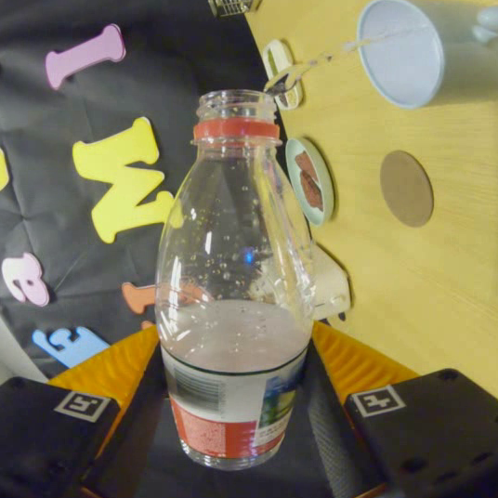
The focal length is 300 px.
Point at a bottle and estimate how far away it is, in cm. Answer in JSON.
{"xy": [235, 286], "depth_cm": 9.3}
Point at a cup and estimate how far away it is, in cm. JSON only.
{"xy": [441, 54], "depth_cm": 10.2}
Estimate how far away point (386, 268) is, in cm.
44.2
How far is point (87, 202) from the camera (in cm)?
89.9
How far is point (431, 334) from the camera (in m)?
0.32
